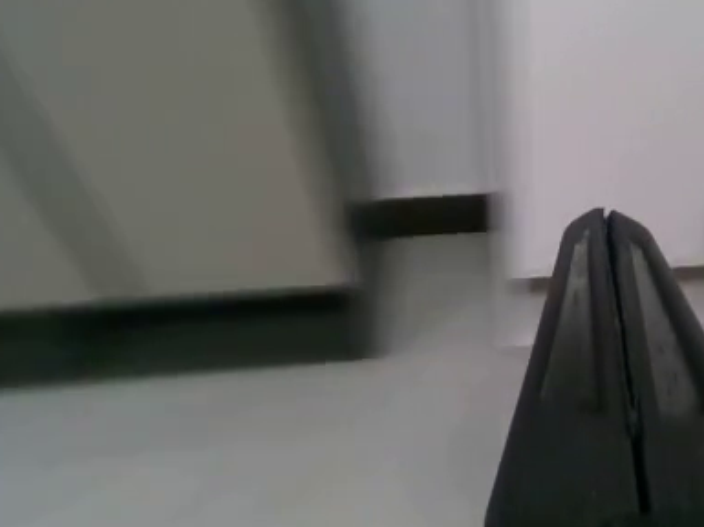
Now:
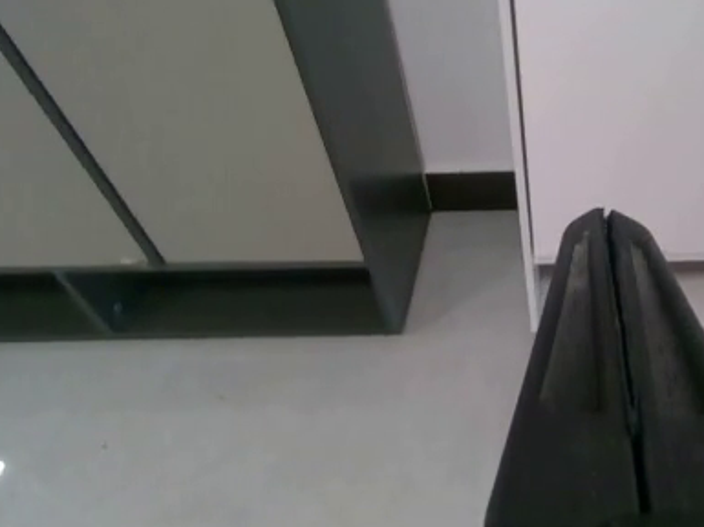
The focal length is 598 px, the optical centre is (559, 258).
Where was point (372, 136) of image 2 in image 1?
[343, 162]
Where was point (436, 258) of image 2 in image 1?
[398, 282]
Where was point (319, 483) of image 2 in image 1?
[308, 524]
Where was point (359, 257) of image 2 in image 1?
[338, 279]
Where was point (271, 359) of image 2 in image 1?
[235, 398]
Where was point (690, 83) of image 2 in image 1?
[670, 109]
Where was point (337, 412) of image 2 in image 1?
[317, 448]
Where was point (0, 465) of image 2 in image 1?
out of view
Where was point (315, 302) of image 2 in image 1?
[278, 335]
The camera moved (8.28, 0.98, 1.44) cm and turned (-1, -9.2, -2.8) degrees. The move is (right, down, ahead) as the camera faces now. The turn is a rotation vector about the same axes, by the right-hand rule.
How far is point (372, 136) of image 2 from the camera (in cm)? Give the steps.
Match in image 1: (343, 162)
Lens distortion: small
Corrected for the turn = (343, 162) rotated by (1, 9.2, 2.8) degrees = (451, 148)
Parallax in x = 451 - 372 = 79 px
Pixels from centre = 451 - 559 = -108 px
Depth = (focal length * move right - pixels from centre * move ahead) / parallax = (598 * 8.28 - (-108) * 1.44) / 79 = (4951.44 - (-155.52)) / 79 = 5106.96 / 79 = 64.6 cm
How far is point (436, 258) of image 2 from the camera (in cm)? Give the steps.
Match in image 1: (398, 282)
Lens distortion: small
Corrected for the turn = (398, 282) rotated by (1, 9.2, 2.8) degrees = (497, 266)
Parallax in x = 497 - 436 = 61 px
Pixels from centre = 497 - 559 = -62 px
Depth = (focal length * move right - pixels from centre * move ahead) / parallax = (598 * 8.28 - (-62) * 1.44) / 61 = (4951.44 - (-89.28)) / 61 = 5040.72 / 61 = 82.6 cm
